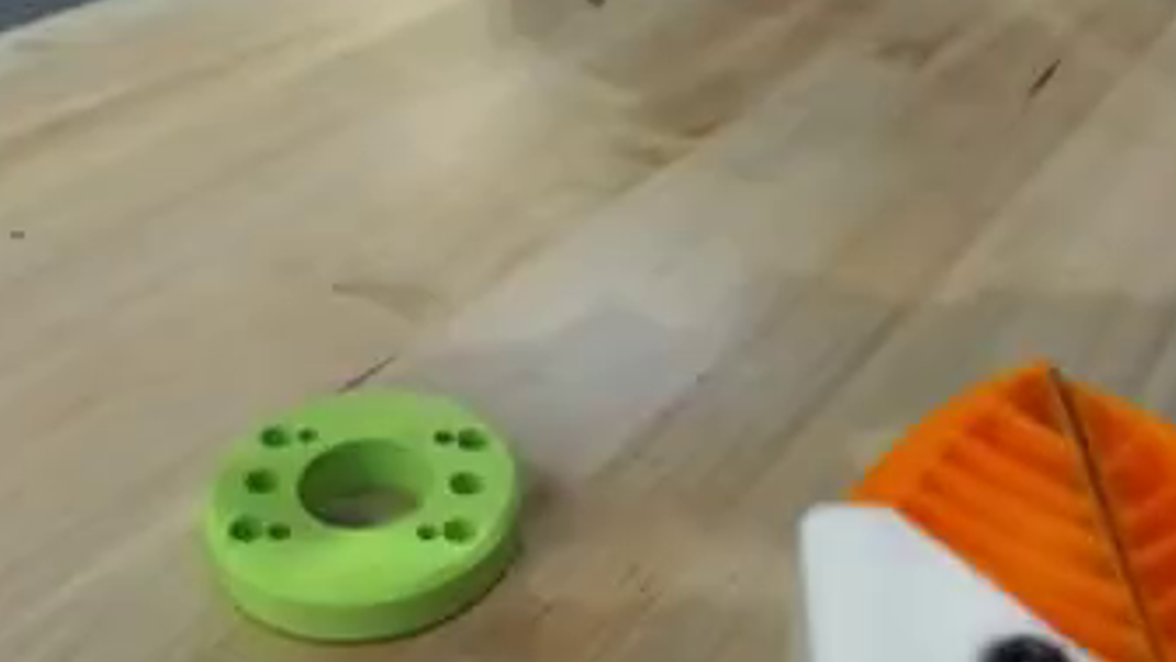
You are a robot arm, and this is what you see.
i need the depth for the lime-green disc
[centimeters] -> 39.3
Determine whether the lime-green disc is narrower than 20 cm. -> Yes.
